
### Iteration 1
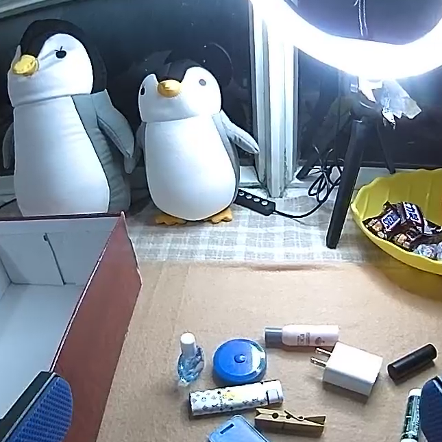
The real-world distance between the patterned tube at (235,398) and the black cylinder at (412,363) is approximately 167 mm.

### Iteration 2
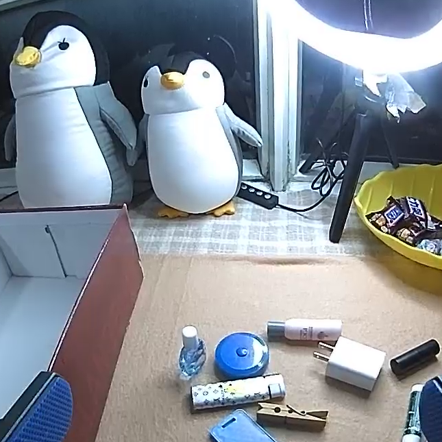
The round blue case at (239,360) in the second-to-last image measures 49 mm across.
